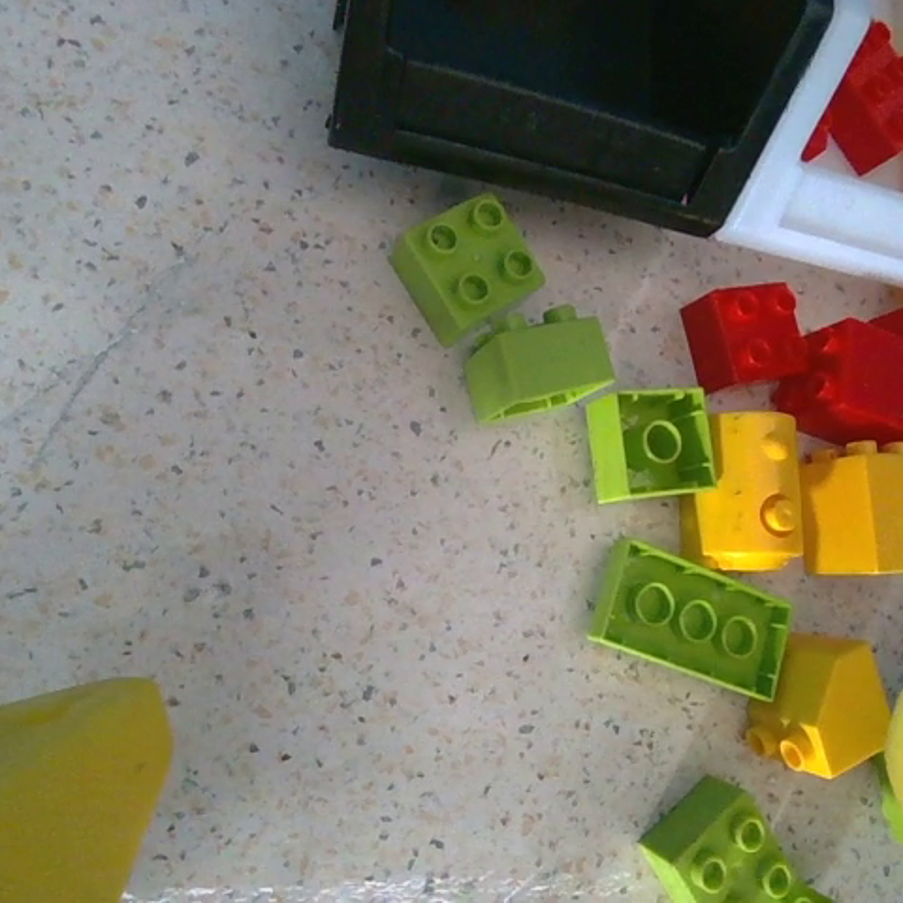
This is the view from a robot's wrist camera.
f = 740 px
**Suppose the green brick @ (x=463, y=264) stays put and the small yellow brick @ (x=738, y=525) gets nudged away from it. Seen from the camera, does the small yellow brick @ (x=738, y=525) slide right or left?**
right

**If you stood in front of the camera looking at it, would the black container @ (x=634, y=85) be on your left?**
yes

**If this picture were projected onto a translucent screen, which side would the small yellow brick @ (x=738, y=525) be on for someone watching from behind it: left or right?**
left

